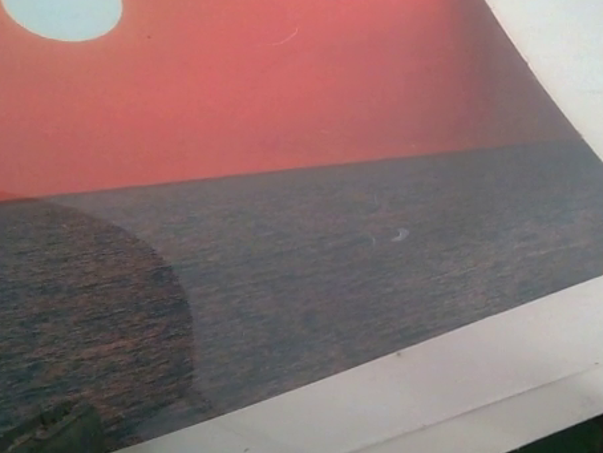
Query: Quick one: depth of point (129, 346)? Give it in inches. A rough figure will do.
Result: 5 in.
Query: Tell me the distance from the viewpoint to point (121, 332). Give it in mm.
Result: 119 mm.
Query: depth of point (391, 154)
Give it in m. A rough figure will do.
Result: 0.16 m.
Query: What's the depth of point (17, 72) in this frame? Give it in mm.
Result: 130 mm.
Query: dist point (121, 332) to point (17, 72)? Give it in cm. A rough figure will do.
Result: 7 cm.
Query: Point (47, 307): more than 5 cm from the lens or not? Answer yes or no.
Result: Yes.
